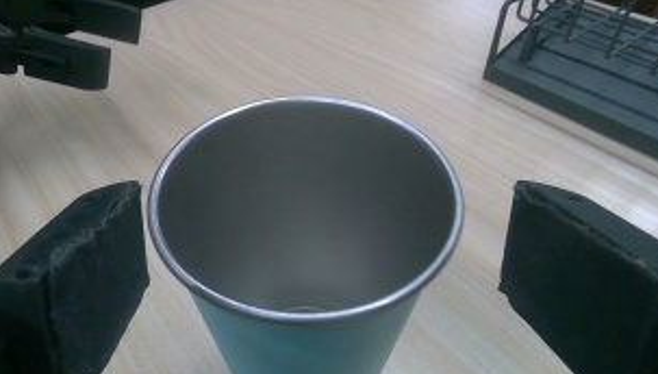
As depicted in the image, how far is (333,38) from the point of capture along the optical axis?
434 mm

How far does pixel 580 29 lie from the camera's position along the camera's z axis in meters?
0.382

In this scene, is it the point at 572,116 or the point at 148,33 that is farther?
the point at 148,33

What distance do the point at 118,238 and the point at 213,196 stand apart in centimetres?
8.9

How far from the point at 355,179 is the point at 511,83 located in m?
0.245

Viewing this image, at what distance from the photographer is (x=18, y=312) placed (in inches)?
2.31

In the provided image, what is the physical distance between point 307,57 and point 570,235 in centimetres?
35.4

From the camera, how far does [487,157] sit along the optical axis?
32.3 cm

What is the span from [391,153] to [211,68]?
0.274 m

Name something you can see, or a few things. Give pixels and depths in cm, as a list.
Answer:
- blue cup (307, 283): 21.8 cm

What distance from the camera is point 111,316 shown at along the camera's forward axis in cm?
7.8

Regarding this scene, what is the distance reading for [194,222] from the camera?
160mm

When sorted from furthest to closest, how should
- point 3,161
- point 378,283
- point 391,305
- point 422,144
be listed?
point 3,161
point 378,283
point 422,144
point 391,305

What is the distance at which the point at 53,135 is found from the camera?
0.321 m

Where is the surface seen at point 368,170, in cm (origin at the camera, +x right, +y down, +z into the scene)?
(1.4, -0.6, 17.6)

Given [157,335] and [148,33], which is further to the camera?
[148,33]

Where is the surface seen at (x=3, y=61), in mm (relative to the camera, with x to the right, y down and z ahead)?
(-160, -61, 214)

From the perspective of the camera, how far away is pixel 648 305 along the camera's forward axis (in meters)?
0.070
